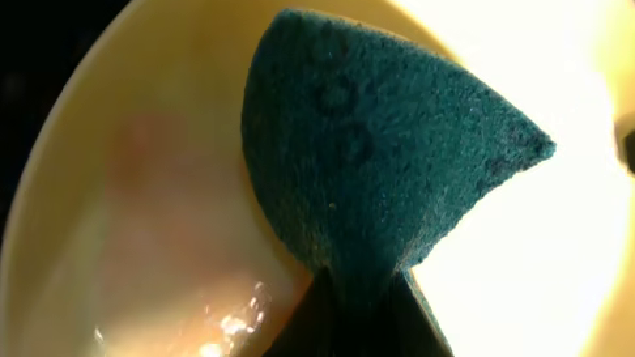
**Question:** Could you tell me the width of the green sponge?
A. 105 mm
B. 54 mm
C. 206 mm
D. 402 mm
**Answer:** B

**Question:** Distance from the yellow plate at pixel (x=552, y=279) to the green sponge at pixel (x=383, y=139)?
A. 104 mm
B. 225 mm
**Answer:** A

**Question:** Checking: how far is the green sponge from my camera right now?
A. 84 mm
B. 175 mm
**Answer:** A

